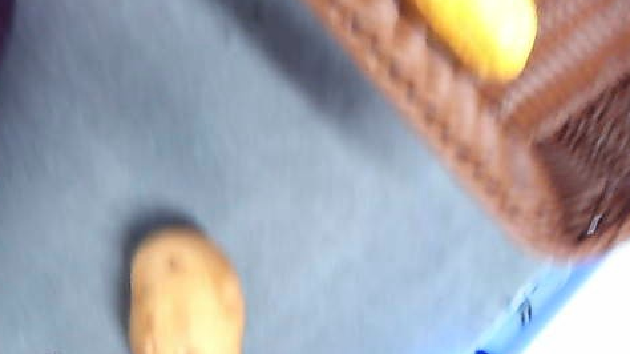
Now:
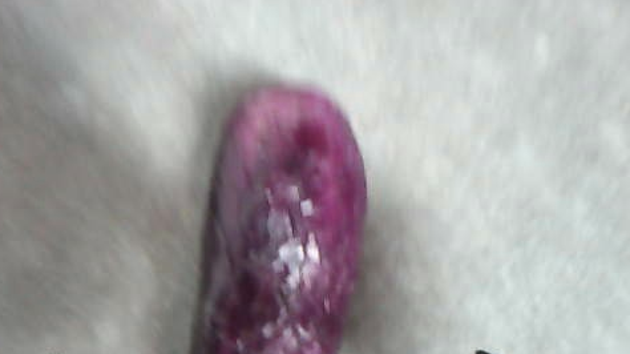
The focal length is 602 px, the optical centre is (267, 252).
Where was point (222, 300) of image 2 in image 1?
out of view
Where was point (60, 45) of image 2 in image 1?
out of view
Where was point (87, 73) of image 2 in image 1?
out of view
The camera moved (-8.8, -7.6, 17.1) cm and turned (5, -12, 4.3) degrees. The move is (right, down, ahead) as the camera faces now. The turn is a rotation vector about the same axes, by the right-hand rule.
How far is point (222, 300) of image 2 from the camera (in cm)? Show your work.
Match in image 1: out of view, so can't triangulate
Depth by eye ≈ 14.7 cm
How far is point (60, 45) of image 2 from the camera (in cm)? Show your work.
Match in image 1: out of view, so can't triangulate
Depth by eye ≈ 18.4 cm
